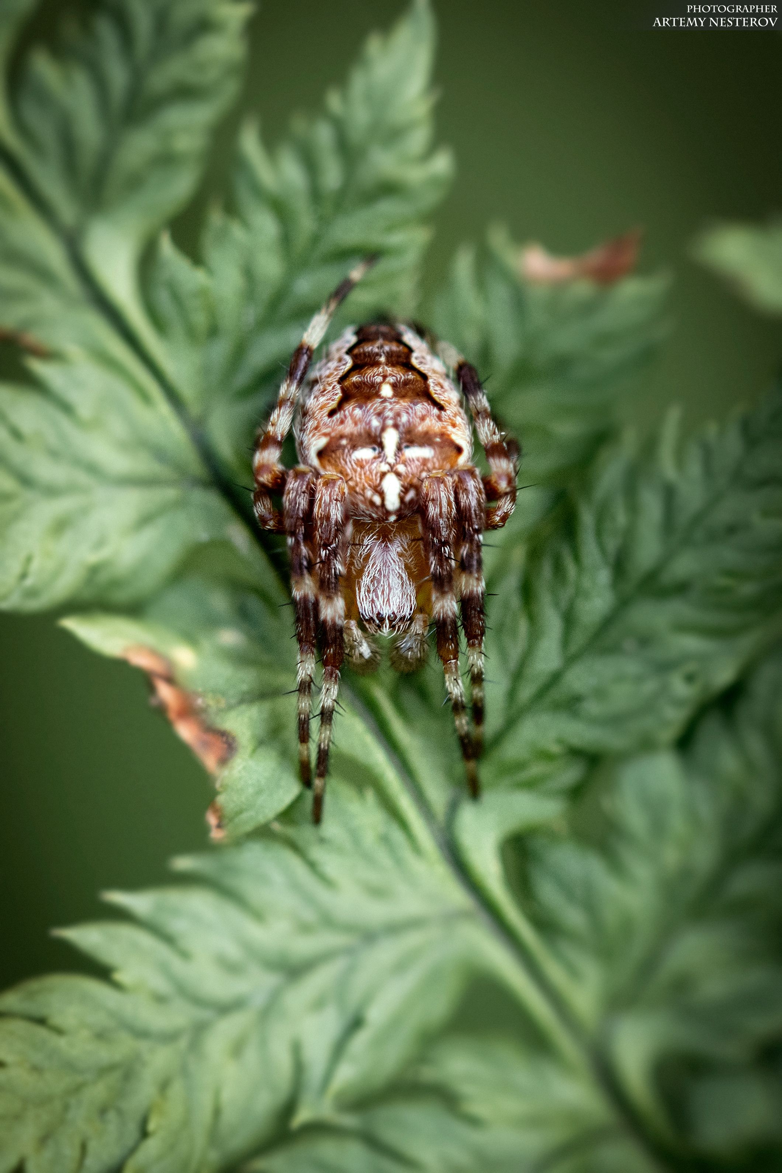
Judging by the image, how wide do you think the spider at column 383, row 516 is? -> 1.1 centimetres
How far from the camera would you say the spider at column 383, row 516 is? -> 4.4 centimetres
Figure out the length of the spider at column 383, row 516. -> 2.5 centimetres
